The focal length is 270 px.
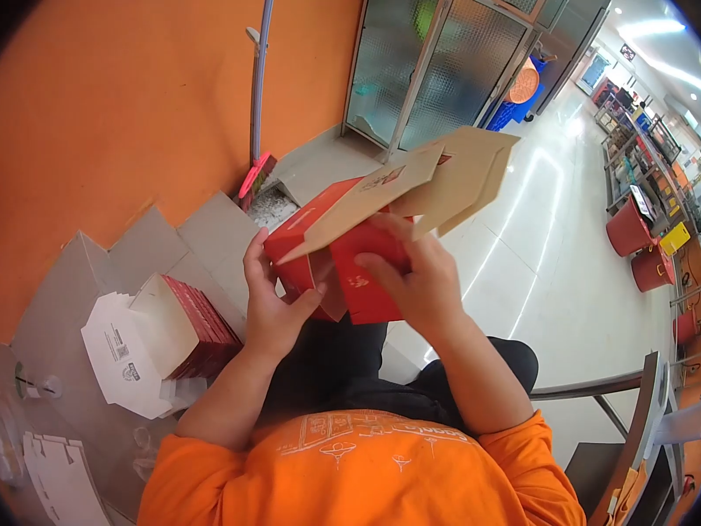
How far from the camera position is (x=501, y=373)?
0.791 ft

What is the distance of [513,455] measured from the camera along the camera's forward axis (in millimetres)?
193

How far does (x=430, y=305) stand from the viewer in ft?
0.699

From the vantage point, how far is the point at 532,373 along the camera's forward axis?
0.410m

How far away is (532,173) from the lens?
13.813ft

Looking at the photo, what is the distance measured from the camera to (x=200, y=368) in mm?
433

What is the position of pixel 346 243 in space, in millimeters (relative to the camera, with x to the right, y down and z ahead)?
(-4, -17, 237)

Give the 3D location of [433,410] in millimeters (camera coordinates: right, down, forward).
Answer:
(125, 218, 344)

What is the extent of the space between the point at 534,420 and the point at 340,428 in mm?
244

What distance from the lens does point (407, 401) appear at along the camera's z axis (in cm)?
35.7

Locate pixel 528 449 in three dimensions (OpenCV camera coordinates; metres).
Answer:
(0.195, 0.201, 0.191)

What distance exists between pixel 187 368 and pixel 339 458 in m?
0.353

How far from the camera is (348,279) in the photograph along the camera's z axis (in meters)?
0.258

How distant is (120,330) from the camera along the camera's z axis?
36.6cm
